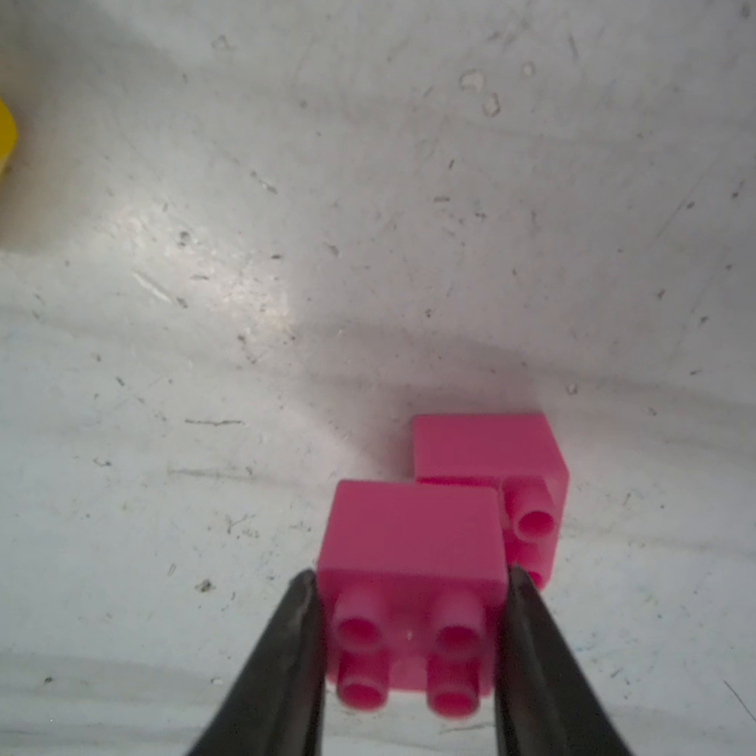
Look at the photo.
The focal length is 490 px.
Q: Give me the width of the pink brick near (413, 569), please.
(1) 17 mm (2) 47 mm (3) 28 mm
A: 3
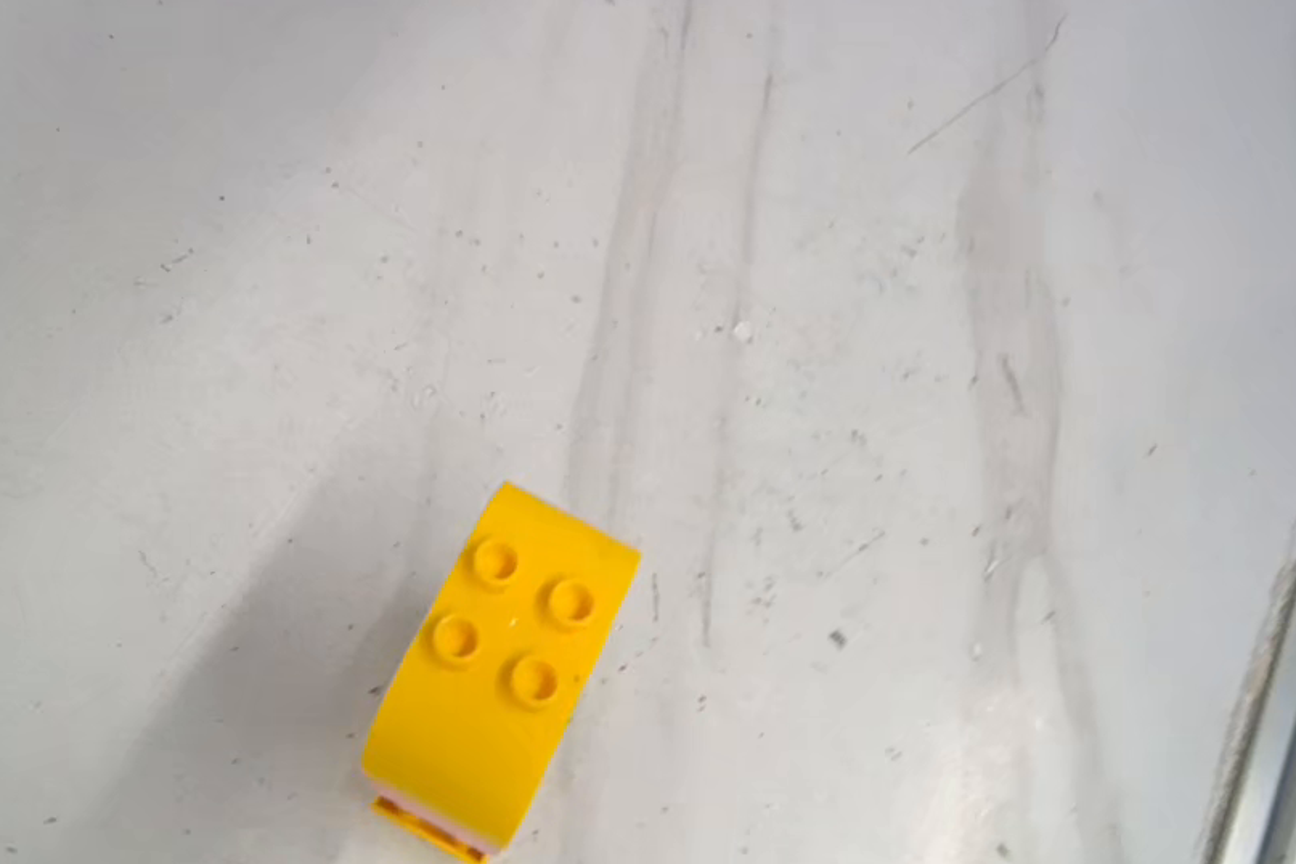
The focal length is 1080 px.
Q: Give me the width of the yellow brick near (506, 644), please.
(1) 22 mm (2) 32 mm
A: 2
